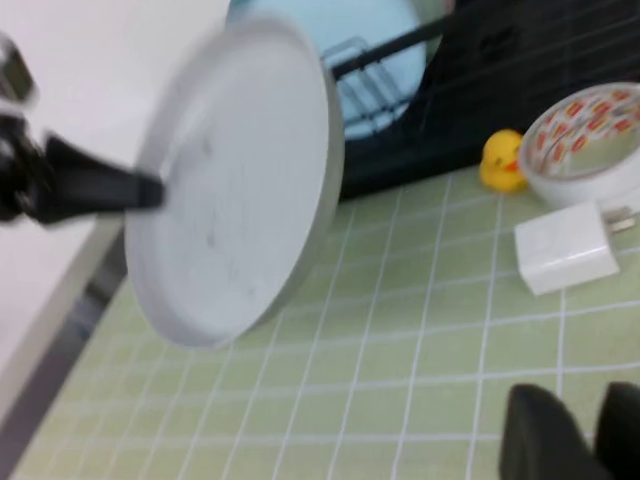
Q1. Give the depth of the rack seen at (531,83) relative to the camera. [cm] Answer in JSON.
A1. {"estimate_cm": 49.0}

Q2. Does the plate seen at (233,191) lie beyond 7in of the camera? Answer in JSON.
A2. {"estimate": true}

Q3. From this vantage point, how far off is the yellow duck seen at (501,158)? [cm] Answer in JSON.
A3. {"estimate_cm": 46.0}

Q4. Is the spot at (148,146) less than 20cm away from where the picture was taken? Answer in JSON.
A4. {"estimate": false}

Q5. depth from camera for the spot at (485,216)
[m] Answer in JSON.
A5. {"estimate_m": 0.461}

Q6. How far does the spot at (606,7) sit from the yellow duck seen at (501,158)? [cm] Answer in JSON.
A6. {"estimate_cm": 15.9}

